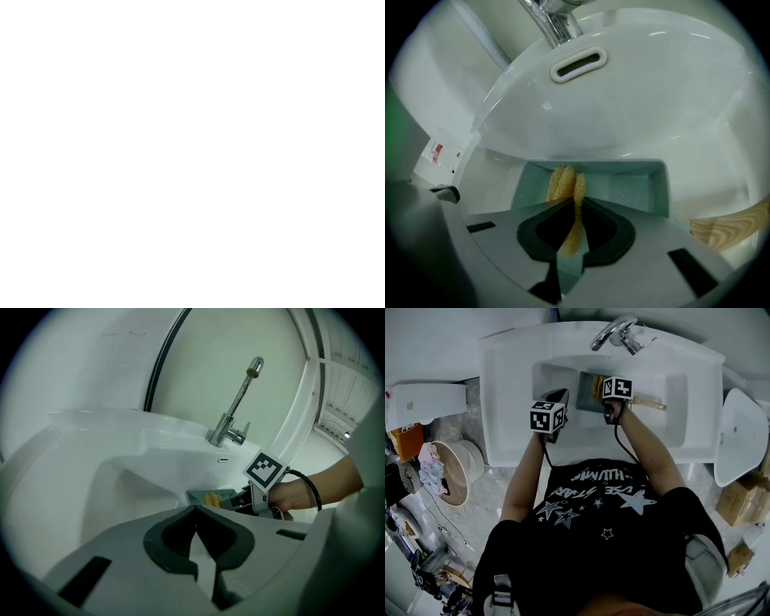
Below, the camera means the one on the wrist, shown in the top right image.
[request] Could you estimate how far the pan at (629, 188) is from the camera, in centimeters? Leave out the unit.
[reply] 10.1
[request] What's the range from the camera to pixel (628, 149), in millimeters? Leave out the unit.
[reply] 119
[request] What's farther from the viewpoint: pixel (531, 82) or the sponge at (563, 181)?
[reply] sponge at (563, 181)
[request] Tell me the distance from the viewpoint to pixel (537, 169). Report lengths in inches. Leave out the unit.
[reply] 6.0
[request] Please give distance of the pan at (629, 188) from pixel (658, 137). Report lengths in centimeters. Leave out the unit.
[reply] 7.9
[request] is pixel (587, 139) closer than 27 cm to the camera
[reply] Yes.
